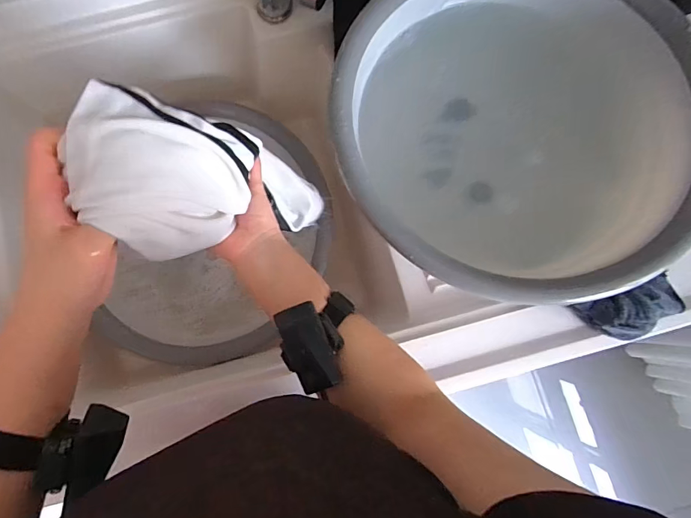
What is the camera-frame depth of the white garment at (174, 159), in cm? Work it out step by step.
Opposite edges: (67, 120), (319, 219)
Actual size across the line of sight ≈ 26.1 cm
Apparent size = √((319 − 67)² + (219 − 120)²) = 271 px
Focal length ≈ 420 px
Depth = focal length × actual size / apparent size = 420 × 26.1 / 271 = 40.5 cm
